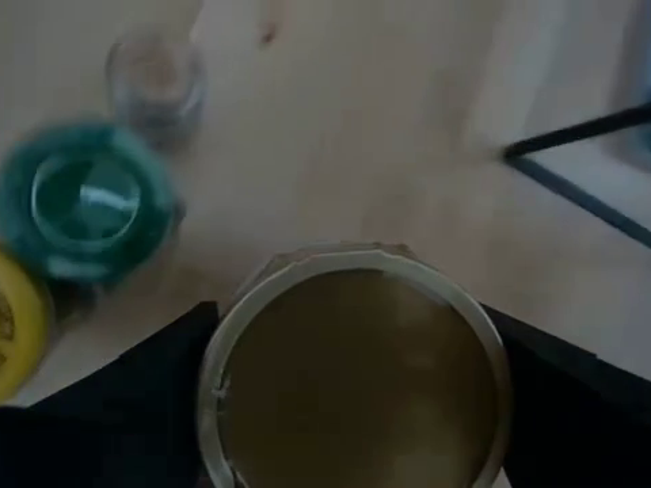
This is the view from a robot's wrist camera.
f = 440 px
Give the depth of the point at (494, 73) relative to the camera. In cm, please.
30
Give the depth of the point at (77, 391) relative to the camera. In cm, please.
6
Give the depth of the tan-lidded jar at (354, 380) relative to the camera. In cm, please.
8
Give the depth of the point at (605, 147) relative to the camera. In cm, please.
33
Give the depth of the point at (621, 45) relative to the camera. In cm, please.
34
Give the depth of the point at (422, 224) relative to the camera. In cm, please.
28
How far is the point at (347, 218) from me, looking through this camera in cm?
26
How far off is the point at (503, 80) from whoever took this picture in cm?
30
